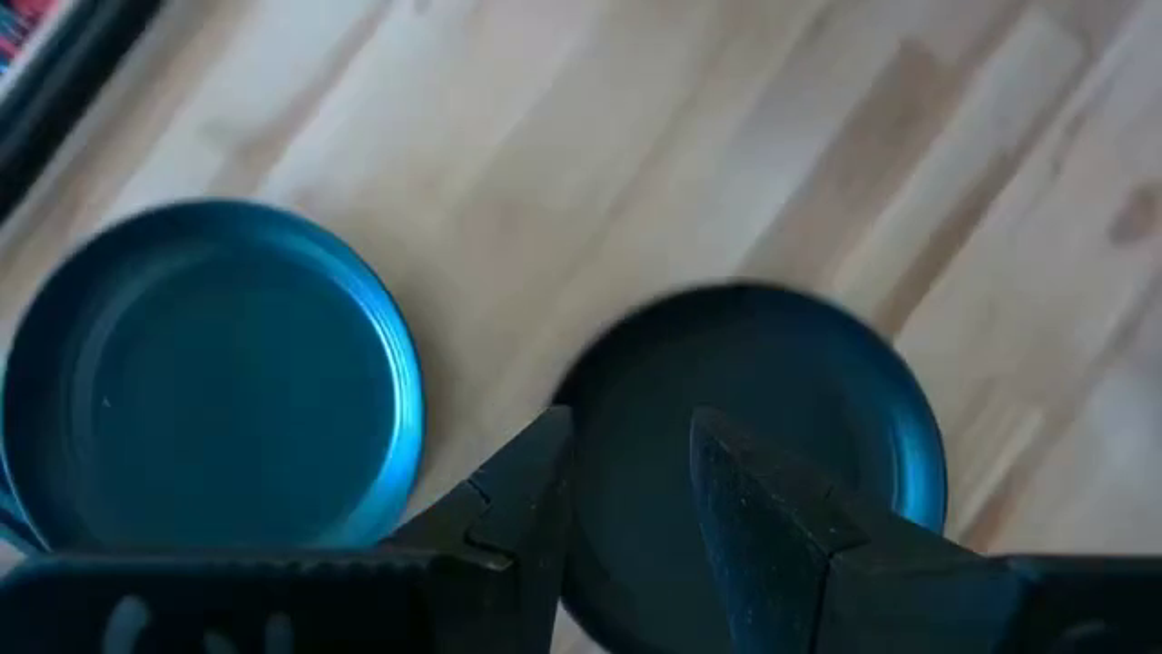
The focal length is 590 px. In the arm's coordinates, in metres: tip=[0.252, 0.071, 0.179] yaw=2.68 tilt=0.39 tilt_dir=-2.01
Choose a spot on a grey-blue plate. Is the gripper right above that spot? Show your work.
Grey-blue plate: at (209, 371)
Spot straight below the gripper: (611, 387)
Error right in the picture ≈ -0.202 m
Error up in the picture ≈ 0.008 m
Picture right, in the arm's axes = (cos(yaw), sin(yaw)) = (cos(2.68), sin(2.68)) = (-0.895, 0.445)
Picture up, in the arm's axes = (-sin(yaw), cos(yaw)) = (-0.445, -0.895)
Move = error right · picture right + error up · picture up = -0.202 · (-0.895, 0.445) + 0.008 · (-0.445, -0.895) = (0.177, -0.097) m
Goal = tip + move = (0.252, 0.071) + (0.177, -0.097) = (0.429, -0.026) m
Length of the move = √(0.177² + (-0.097)²) = 0.202 m
Lined up (within 0.02 m)? 0.202 ≥ 0.02, so no
